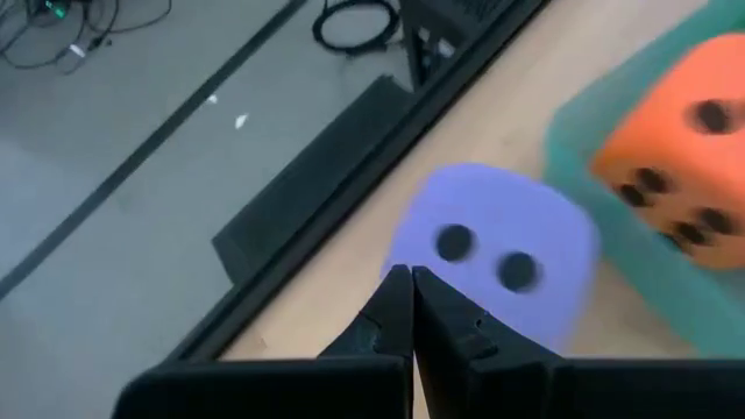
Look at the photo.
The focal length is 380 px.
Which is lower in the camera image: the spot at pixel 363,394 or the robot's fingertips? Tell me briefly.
In the camera image, the spot at pixel 363,394 appears lower than the robot's fingertips.
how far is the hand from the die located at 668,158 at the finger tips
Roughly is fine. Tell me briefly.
Estimated at 13 centimetres.
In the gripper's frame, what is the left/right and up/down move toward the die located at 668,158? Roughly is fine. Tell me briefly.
Move 12 centimetres right and 2 centimetres up.
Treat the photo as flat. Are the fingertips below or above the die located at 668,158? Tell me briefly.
The fingertips appear below the die located at 668,158 in the photo.
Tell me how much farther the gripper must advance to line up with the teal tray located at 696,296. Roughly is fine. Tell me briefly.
5 centimetres from the fingertips.
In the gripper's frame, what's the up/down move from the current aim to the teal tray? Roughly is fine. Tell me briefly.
The teal tray is 4 centimetres down.
